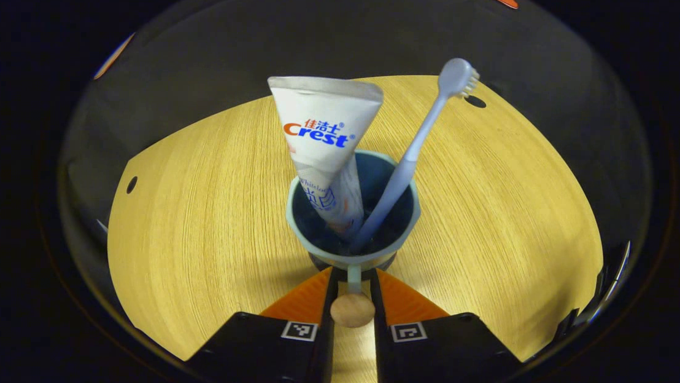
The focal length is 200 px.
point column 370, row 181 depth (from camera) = 6.4 in
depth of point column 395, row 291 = 4.2 in
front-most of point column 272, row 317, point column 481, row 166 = point column 272, row 317
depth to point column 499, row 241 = 7.9 in
